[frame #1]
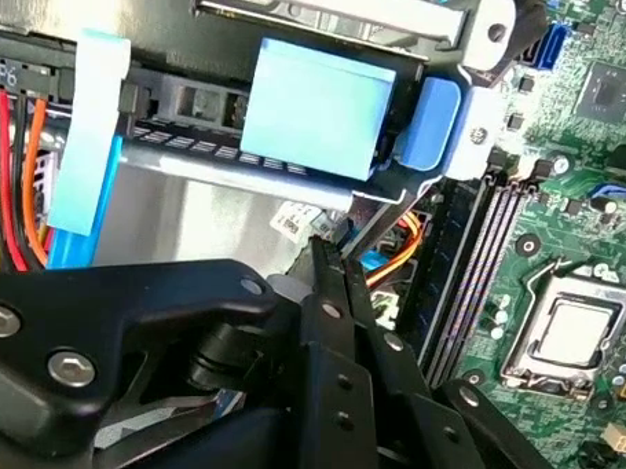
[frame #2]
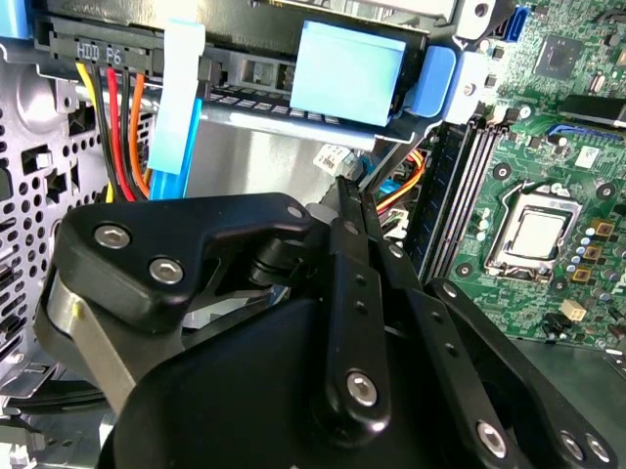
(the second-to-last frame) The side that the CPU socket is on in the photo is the right.
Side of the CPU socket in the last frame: right.
